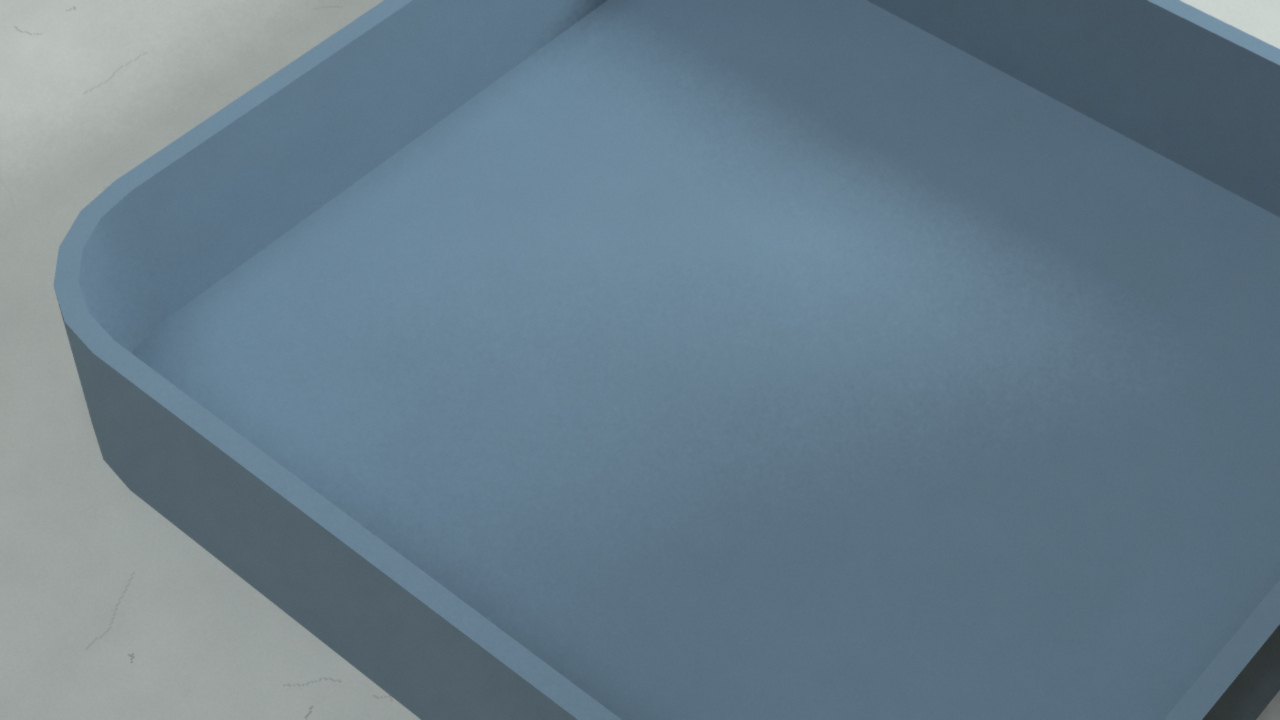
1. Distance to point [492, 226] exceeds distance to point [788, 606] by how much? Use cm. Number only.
9.0
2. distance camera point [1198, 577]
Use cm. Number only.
56.4
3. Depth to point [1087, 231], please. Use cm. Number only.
64.8
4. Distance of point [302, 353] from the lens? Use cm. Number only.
61.4
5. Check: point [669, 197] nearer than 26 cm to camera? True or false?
False.
